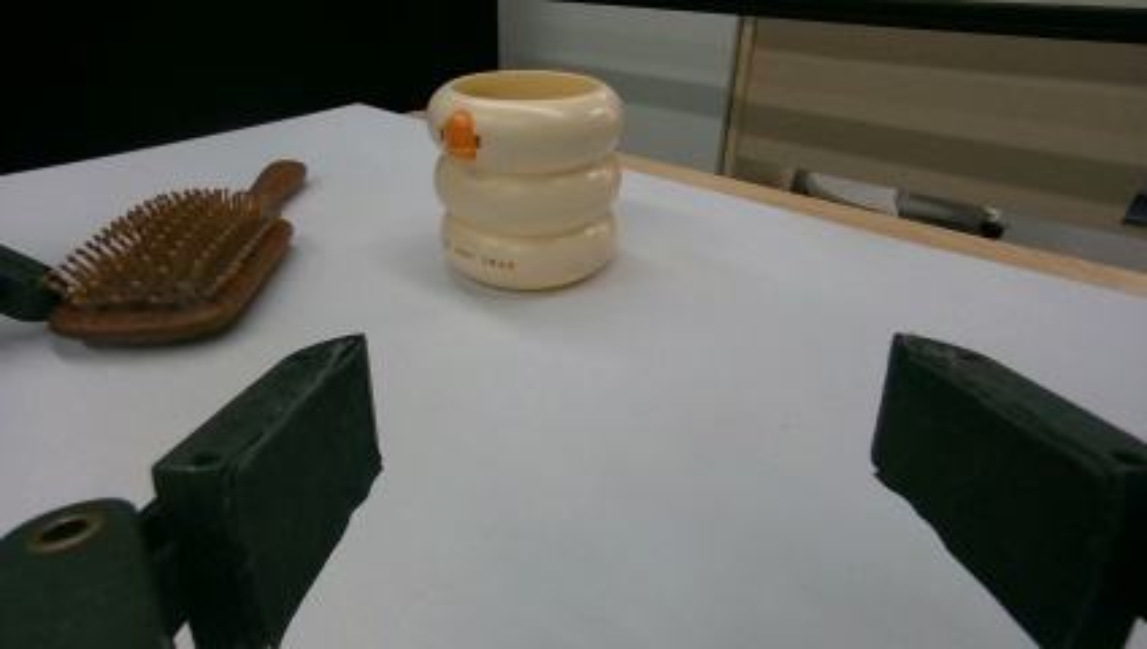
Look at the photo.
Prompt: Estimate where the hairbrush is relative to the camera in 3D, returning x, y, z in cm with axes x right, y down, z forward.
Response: (-19.3, -1.9, 27.2)

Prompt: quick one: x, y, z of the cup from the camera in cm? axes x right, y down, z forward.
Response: (-2.3, -9.2, 27.2)

